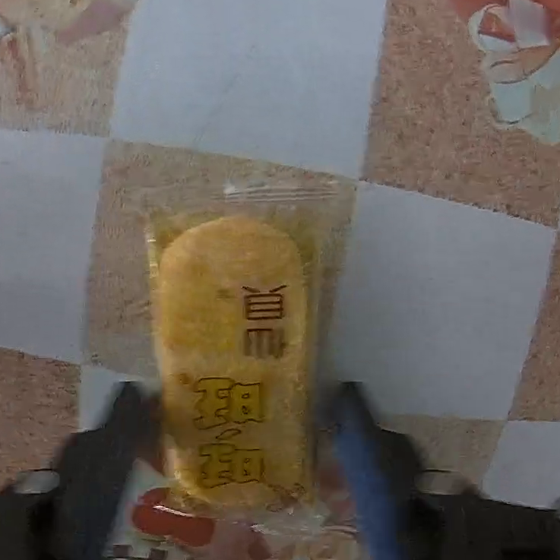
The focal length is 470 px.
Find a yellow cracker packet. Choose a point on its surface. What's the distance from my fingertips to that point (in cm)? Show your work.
Where the fingertips would meet: pixel (243, 400), depth ≈ 12.9 cm
Yellow cracker packet: pixel (236, 269), depth ≈ 10.7 cm
Ahead = object depth − fingertip depth = 10.7 − 12.9 = -2.2 cm
Right of the fingertips ≈ -0.2 cm
Down from the fingertips ≈ -3.7 cm
Straight-line distance = √(ahead² + right² + down²) = √((-2.2)² + (-0.2)² + (-3.7)²) = 4.3 cm
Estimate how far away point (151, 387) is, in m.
0.127
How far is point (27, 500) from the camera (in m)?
0.070
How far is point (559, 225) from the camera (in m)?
0.119
